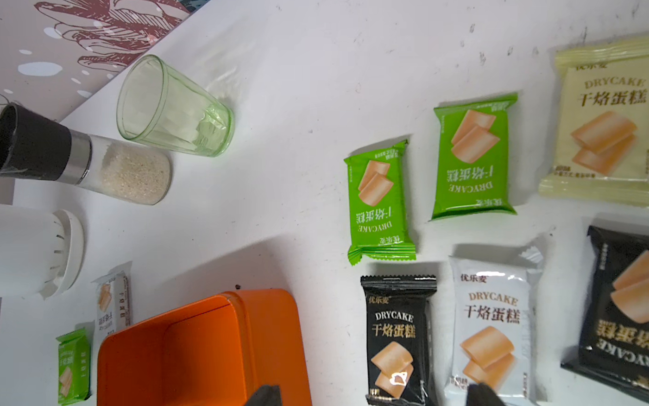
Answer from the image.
Prompt: How far into the scene is the spot at (482, 117), counting from the camera? Measure in centimeters. Write numbers in words.
Response: nineteen centimetres

Prompt: How far into the scene is the spot at (620, 299), counting from the camera? Measure in centimeters. Write numbers in words.
Response: fourteen centimetres

Prompt: How far into the scene is the spot at (330, 120), counting from the camera? Measure in centimeters. Write numbers in words.
Response: twenty-eight centimetres

Prompt: How far into the scene is the spot at (623, 44), counting from the camera? Measure in centimeters. Write numbers in words.
Response: sixteen centimetres

Prompt: How far into the scene is the spot at (577, 293), counting from the camera? Measure in centimeters. Write numbers in words.
Response: sixteen centimetres

